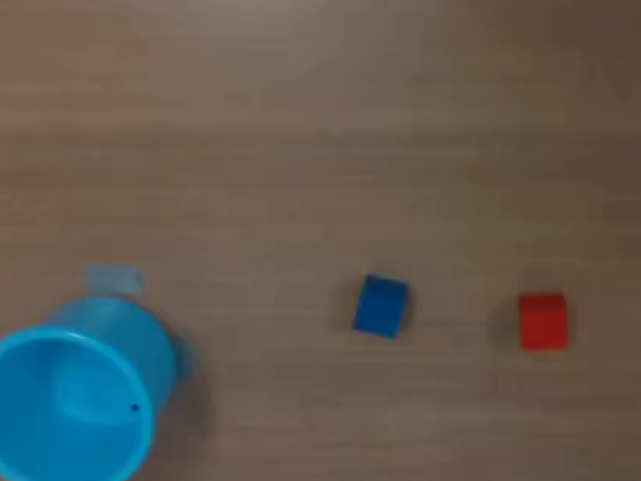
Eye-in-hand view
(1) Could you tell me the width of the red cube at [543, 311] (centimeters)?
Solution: It measures about 2.5 cm.
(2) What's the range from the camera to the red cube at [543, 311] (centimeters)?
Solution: Somewhere near 53.1 cm.
